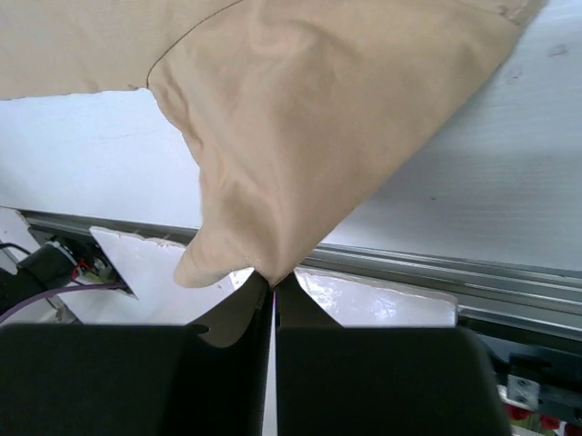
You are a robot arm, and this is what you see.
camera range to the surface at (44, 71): 0.285 m
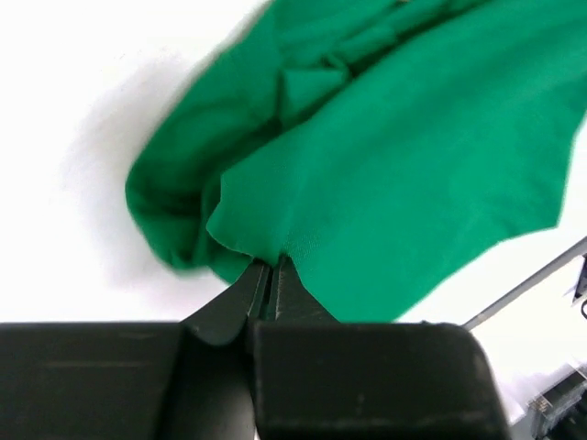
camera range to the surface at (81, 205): 0.155 m
